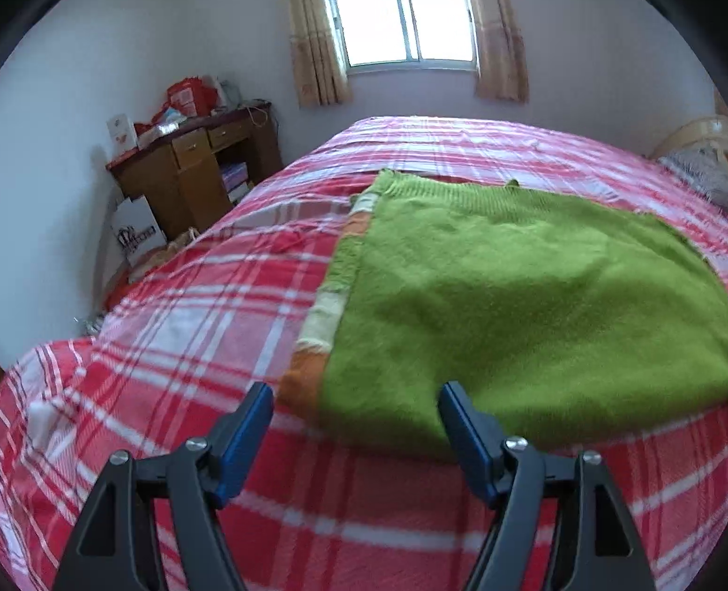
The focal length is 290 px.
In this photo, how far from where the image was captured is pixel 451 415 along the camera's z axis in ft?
0.295

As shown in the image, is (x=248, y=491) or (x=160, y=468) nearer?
(x=160, y=468)

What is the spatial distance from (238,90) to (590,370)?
99.83 inches

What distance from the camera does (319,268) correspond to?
0.647ft

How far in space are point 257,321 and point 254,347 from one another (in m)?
0.019

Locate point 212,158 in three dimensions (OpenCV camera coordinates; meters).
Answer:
(-0.805, -0.753, 1.267)

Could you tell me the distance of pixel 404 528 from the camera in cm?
7.7

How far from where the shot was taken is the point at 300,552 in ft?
0.233

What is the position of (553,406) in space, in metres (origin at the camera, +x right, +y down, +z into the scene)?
(0.085, 0.048, 0.100)

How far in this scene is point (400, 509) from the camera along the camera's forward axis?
3.28 inches

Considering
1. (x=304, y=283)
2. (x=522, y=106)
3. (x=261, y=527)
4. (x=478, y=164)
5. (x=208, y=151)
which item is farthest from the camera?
(x=522, y=106)

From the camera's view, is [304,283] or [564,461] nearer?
[564,461]

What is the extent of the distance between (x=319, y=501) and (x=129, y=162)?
5.645ft

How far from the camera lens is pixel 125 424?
0.364 feet

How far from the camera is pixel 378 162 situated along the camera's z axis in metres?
0.399

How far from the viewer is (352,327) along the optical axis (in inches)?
5.10

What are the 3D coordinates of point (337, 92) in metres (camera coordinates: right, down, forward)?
(-0.166, -1.410, 1.615)

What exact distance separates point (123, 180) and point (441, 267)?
1.791 metres

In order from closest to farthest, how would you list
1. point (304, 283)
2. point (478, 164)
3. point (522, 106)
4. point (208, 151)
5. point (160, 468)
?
point (160, 468)
point (304, 283)
point (478, 164)
point (208, 151)
point (522, 106)

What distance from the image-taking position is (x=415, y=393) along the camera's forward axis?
110 millimetres

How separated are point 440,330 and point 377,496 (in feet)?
0.257

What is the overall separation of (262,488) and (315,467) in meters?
0.025

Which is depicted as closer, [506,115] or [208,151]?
[208,151]
